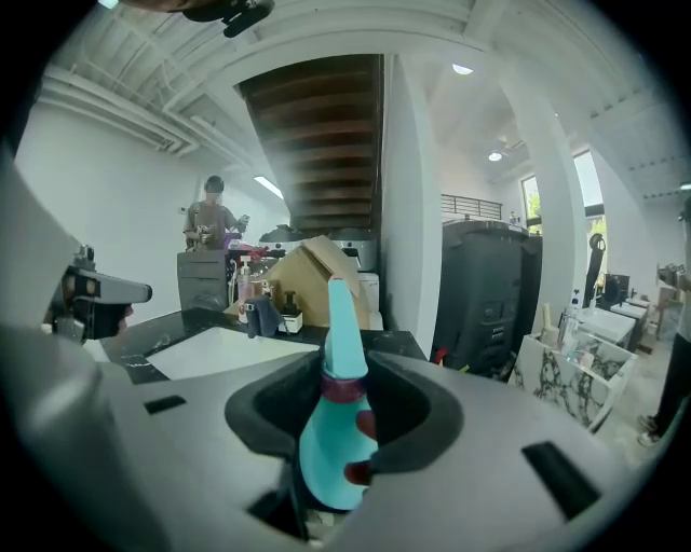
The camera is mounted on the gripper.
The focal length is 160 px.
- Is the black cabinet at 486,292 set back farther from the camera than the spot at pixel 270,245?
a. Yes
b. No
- b.
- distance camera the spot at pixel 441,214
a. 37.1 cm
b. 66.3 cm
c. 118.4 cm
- b.
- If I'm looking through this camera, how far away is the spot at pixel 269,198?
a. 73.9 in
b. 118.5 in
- b.
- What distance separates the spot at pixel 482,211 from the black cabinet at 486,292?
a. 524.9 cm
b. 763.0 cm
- a.
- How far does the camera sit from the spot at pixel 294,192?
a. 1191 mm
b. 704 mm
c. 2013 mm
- c.
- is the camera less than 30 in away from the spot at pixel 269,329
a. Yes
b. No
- a.
